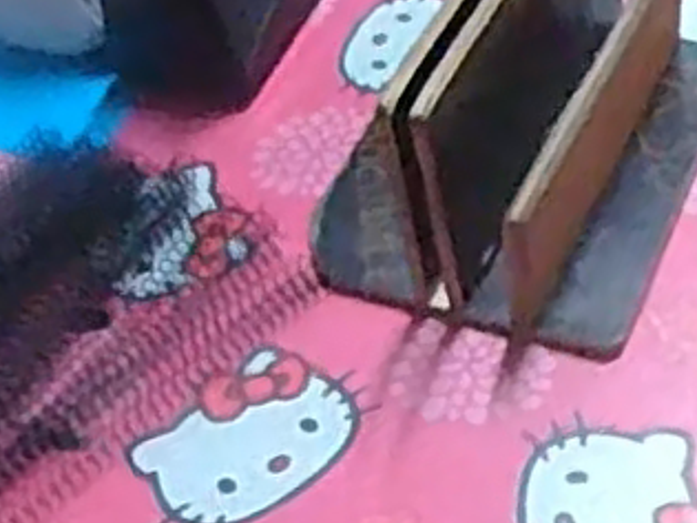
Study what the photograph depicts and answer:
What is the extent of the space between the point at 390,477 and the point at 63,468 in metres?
0.134

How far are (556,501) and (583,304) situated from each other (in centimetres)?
8.6

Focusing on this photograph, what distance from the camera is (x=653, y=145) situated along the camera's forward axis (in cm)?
61.3

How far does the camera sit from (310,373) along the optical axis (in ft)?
1.871

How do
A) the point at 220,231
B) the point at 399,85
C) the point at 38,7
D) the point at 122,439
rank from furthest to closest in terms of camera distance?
the point at 38,7 > the point at 220,231 > the point at 122,439 > the point at 399,85

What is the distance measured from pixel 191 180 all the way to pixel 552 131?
192mm

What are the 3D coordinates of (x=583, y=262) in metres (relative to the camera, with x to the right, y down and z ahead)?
(0.099, 0.000, 0.563)

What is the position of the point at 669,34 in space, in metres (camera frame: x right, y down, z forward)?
(0.154, -0.110, 0.638)

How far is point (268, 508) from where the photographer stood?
21.01 inches

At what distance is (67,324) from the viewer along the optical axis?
611 millimetres

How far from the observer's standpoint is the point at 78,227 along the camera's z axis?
64.5 centimetres

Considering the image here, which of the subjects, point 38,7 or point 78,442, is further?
point 38,7

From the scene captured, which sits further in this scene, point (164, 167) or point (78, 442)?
point (164, 167)

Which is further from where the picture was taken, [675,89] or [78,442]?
[675,89]

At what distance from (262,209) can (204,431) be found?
0.402 ft

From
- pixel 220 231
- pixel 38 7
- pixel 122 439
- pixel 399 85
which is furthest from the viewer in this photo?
pixel 38 7

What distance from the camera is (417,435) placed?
1.765 ft

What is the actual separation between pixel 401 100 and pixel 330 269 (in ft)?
0.395

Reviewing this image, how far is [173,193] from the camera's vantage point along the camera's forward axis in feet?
2.147

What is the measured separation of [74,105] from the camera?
2.347ft

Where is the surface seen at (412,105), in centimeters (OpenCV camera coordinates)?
(2.4, -5.8, 50.7)

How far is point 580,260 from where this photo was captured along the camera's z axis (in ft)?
1.846

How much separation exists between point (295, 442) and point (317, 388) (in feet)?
0.085
